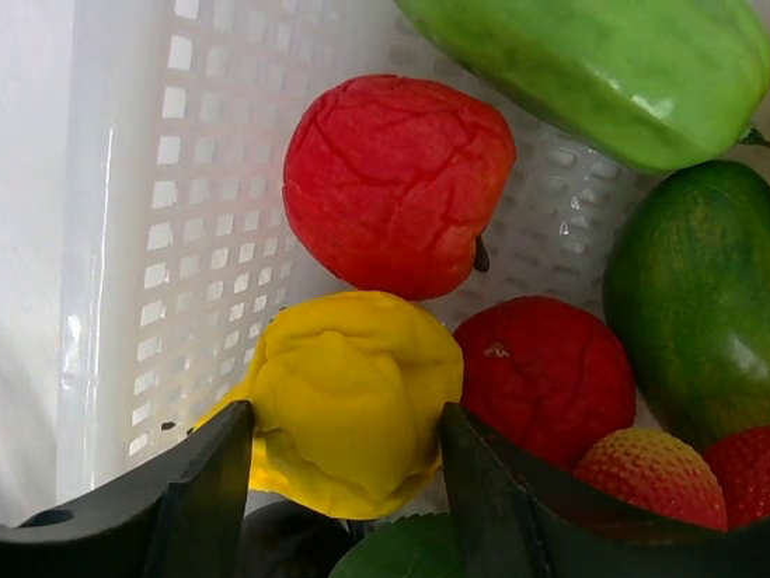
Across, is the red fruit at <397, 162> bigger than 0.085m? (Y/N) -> N.
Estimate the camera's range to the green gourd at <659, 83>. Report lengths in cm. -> 13.9cm.
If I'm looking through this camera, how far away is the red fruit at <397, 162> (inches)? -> 5.5in.
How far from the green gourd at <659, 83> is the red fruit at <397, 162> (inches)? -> 2.8in.
